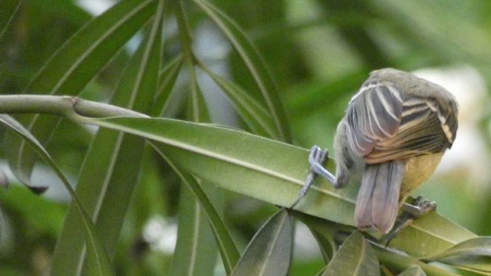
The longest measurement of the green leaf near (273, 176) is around 153 mm.
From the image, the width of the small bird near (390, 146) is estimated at 45 mm.
